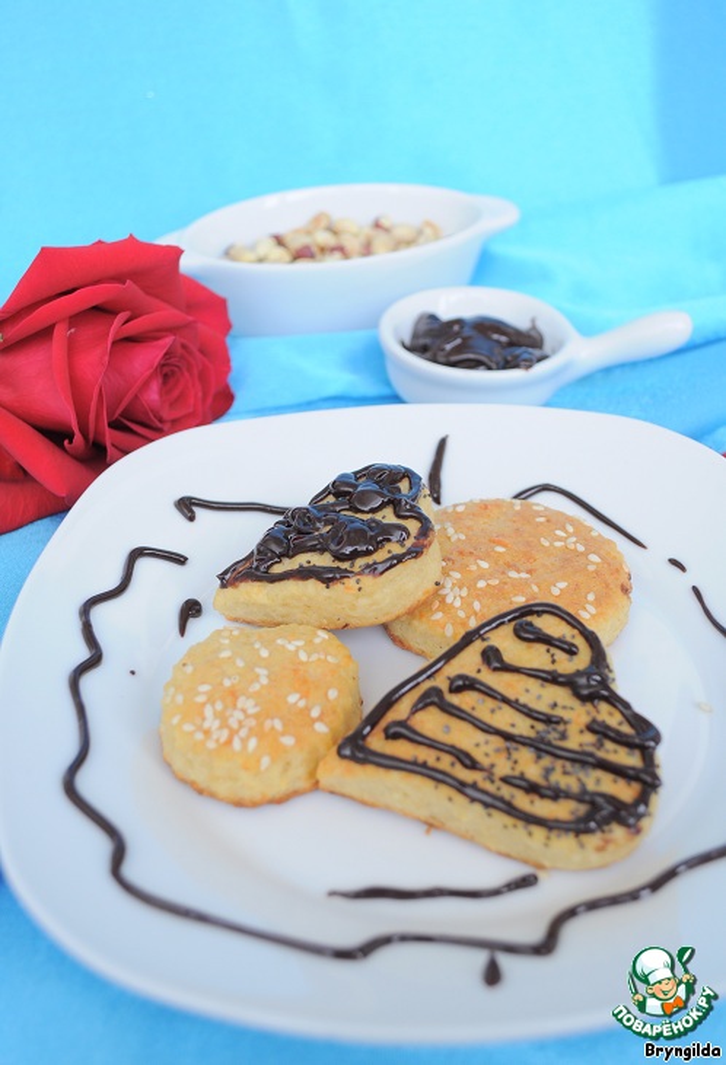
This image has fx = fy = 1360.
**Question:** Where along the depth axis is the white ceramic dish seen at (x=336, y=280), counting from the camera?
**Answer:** The white ceramic dish seen at (x=336, y=280) sits about 55.8 centimeters away.

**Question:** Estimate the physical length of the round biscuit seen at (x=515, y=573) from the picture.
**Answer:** Looks like 7.6 centimeters.

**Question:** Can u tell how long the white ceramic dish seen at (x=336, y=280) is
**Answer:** Best guess, 14.1 centimeters.

